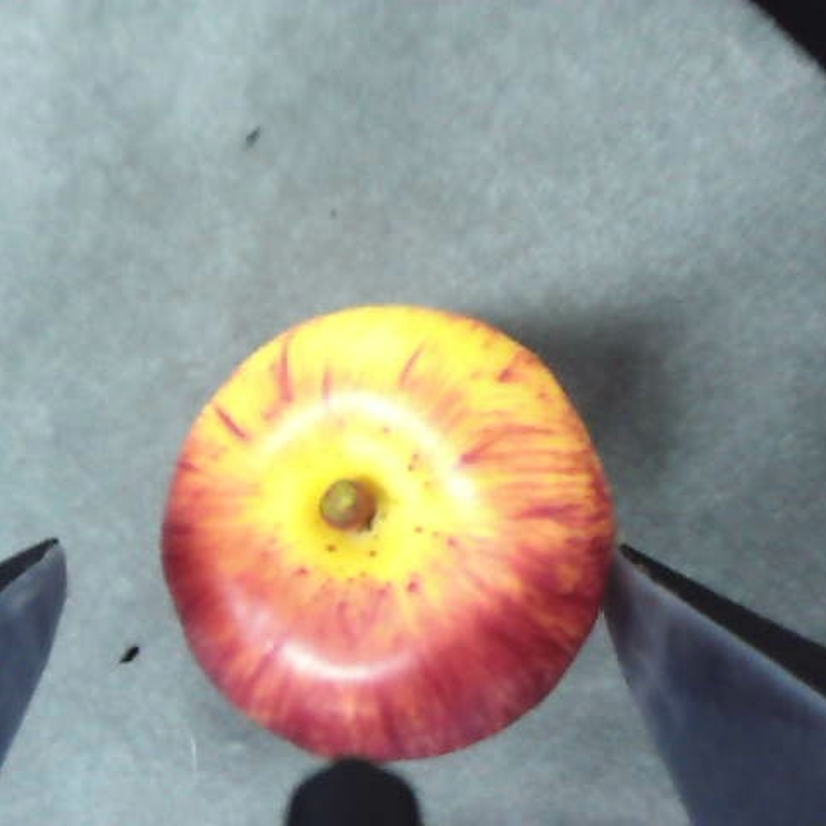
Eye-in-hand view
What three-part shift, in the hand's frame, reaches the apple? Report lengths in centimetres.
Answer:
0.6cm to the right, then 2.0cm up, then 2.5cm back
